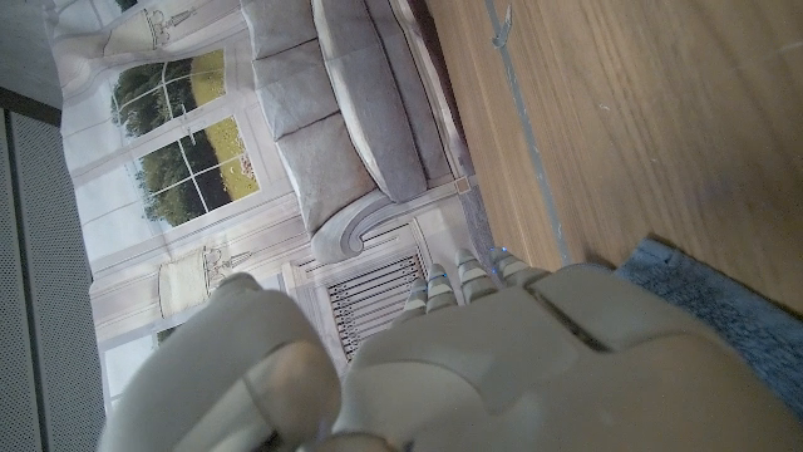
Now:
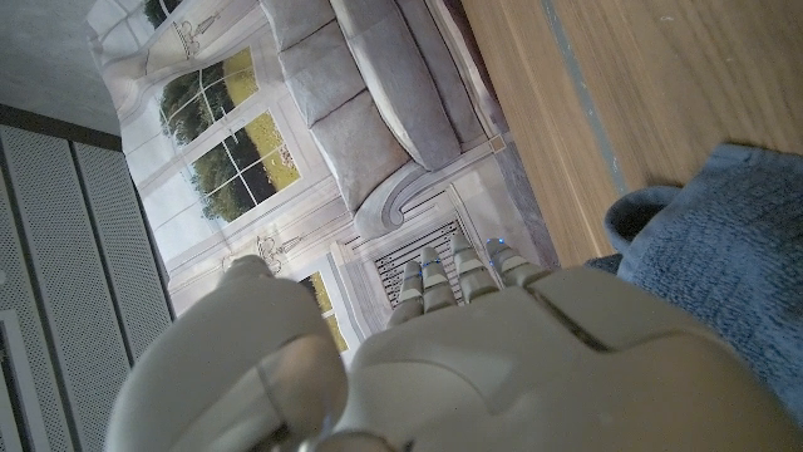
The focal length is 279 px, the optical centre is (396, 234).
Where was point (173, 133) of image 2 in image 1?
[123, 123]
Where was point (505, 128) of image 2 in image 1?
[471, 171]
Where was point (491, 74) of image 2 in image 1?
[462, 118]
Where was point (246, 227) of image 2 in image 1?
[192, 235]
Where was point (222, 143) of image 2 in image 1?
[177, 142]
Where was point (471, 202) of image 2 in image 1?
[432, 239]
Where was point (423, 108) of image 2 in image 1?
[394, 139]
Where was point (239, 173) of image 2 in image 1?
[191, 176]
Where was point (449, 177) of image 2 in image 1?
[413, 211]
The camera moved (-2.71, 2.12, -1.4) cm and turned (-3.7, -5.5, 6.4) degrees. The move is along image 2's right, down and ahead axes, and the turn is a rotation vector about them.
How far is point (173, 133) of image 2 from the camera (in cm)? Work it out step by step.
Match in image 1: (123, 123)
Lens distortion: small, but non-square pixels can throw off triangulation
Depth by eye ≈ 66.5 cm
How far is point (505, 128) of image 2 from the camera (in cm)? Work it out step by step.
Match in image 1: (471, 171)
Lens distortion: small, but non-square pixels can throw off triangulation
Depth by eye ≈ 52.7 cm
